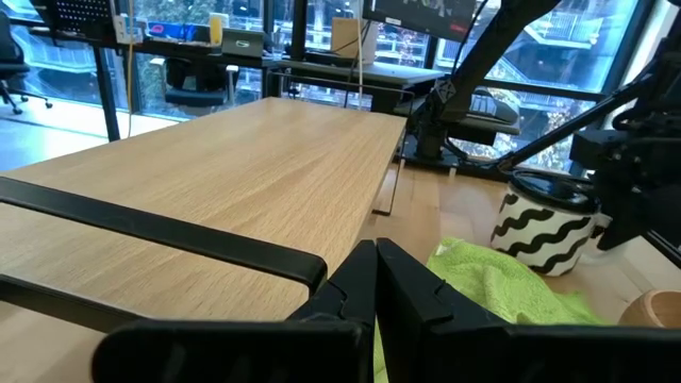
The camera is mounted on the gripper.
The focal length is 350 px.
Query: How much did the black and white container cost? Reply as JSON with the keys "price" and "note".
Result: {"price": null, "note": "The photo can't show what it cost."}
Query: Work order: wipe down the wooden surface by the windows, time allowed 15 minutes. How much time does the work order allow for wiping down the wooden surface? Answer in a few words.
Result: 15 minutes
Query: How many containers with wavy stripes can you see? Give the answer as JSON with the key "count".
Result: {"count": 1}
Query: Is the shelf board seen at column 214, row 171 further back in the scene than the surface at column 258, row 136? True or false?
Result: false
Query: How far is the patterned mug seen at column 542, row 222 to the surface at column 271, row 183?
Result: 0.330 meters
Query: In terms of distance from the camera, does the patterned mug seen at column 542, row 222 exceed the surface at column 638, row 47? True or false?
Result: false
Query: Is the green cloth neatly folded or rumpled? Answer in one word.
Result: Rumpled
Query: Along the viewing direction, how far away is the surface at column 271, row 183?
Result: 0.211 meters
